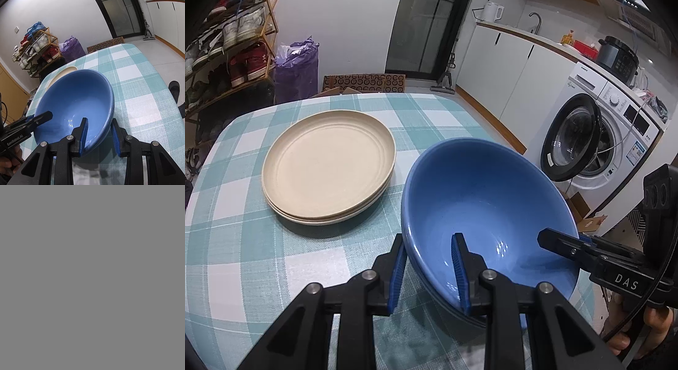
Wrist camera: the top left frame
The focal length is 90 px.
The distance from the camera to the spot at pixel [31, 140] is 27.8 cm.
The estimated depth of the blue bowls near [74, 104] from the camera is 21.3 cm.
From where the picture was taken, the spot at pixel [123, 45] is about 43.5 cm away.
